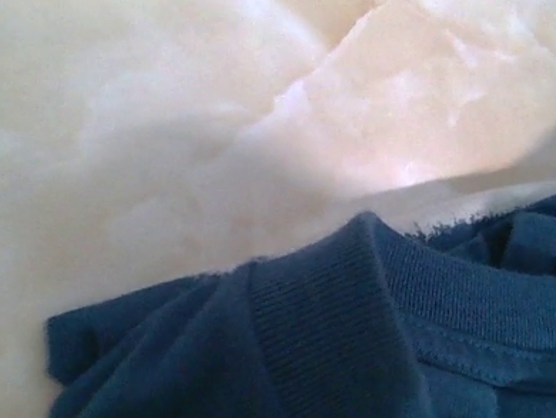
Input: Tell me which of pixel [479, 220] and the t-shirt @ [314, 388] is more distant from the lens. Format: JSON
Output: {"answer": "pixel [479, 220]"}
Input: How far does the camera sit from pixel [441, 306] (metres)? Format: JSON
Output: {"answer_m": 0.114}
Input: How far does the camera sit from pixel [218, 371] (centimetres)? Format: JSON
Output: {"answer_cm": 8.9}
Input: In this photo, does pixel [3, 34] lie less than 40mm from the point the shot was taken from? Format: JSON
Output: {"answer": false}
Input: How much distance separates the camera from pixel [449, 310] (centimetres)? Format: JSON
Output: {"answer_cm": 11.4}
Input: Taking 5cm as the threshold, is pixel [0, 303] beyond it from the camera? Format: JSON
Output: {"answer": true}
